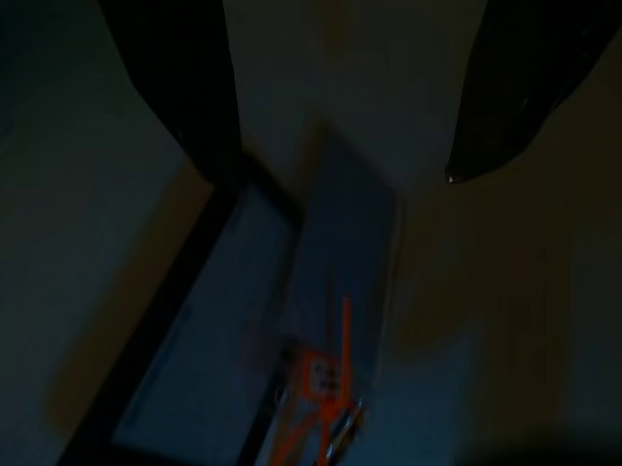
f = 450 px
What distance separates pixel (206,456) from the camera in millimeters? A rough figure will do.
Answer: 159
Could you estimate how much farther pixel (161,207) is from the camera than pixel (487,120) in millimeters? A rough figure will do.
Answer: 75
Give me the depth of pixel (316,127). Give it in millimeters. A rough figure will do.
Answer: 213
